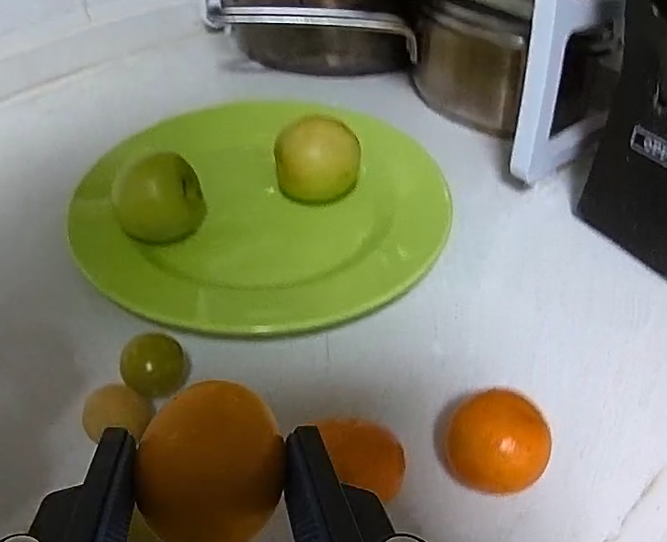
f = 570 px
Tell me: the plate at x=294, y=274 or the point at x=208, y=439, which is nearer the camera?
point at x=208, y=439

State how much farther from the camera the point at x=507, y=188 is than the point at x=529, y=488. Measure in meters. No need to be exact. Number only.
0.16

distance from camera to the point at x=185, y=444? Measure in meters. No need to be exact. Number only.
0.10

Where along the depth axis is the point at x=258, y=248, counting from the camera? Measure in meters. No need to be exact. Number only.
0.30

